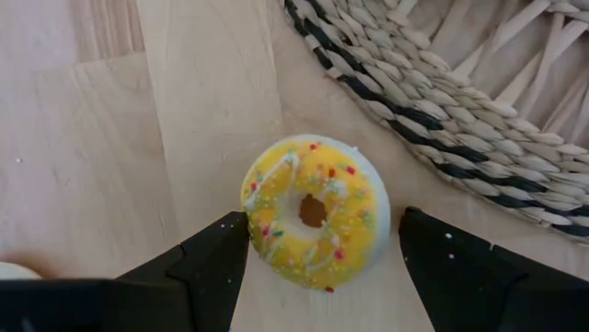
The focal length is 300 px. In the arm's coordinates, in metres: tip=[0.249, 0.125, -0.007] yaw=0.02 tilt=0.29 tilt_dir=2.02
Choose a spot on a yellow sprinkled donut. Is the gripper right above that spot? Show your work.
Yellow sprinkled donut: at (313, 211)
Where the gripper would land: (325, 218)
Error right in the picture ≈ -0.003 m
Error up in the picture ≈ 0.006 m
Picture right, in the arm's axes = (cos(yaw), sin(yaw)) = (cos(0.02), sin(0.02)) = (1.000, 0.020)
Picture up, in the arm's axes = (-sin(yaw), cos(yaw)) = (-0.020, 1.000)
Move = error right × picture right + error up × picture up = -0.003 × (1.000, 0.020) + 0.006 × (-0.020, 1.000) = (-0.003, 0.006) m
Target = tip + move = (0.249, 0.125) + (-0.003, 0.006) = (0.246, 0.131) m
Distance to move = √((-0.003)² + 0.006²) = 0.007 m
Lined up (within 0.02 m)? 0.007 < 0.02, so yes
